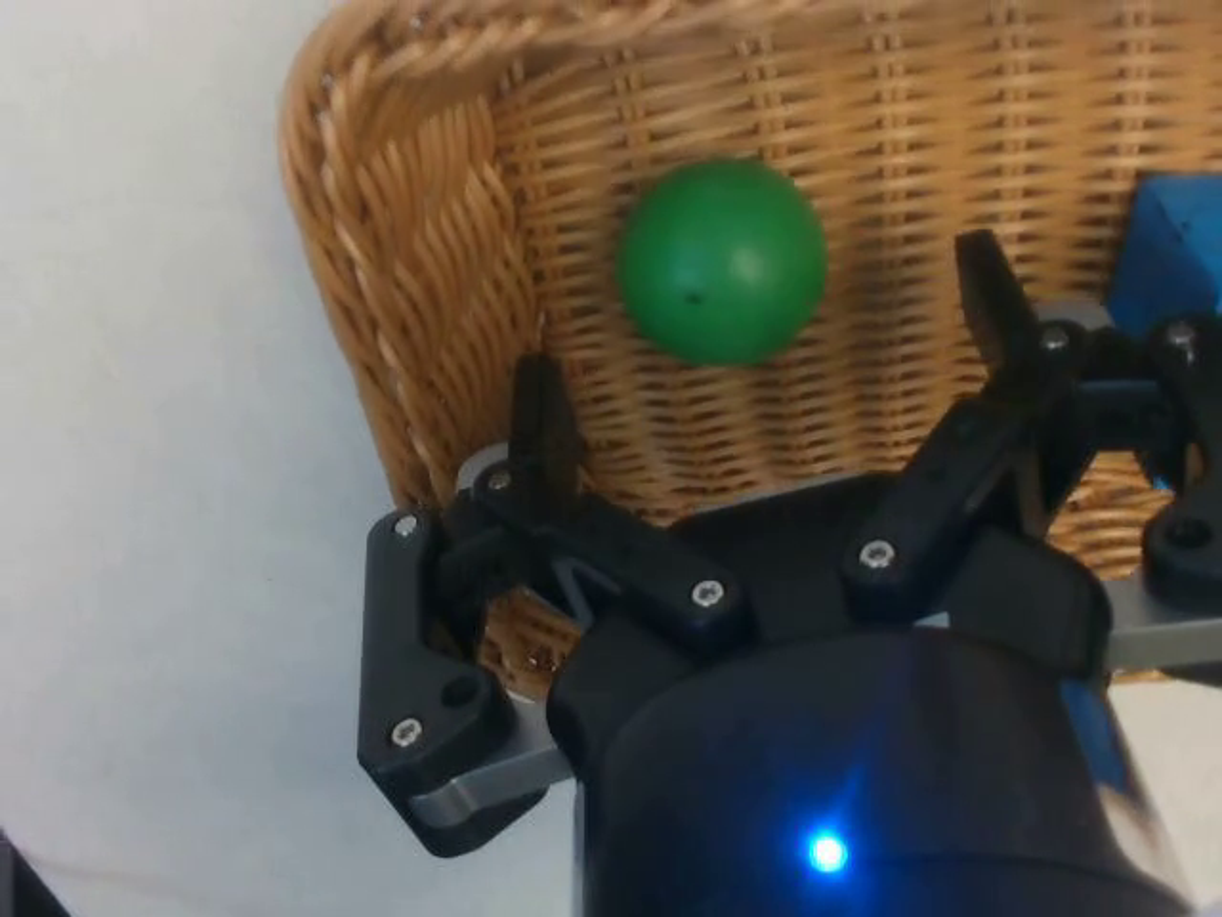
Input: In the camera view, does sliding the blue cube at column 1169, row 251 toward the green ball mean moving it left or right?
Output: Left.
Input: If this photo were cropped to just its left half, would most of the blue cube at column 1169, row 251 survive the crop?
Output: No.
